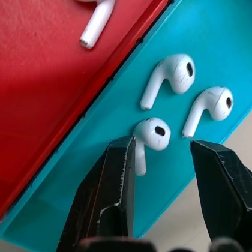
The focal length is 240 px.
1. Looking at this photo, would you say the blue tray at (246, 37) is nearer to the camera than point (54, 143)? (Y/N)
N
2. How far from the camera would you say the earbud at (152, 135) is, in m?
0.108 meters
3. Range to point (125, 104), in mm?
112 millimeters
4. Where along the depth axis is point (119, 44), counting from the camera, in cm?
10.2 centimeters
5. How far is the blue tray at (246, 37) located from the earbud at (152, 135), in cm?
6.9 centimeters
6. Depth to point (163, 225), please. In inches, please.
5.1 inches
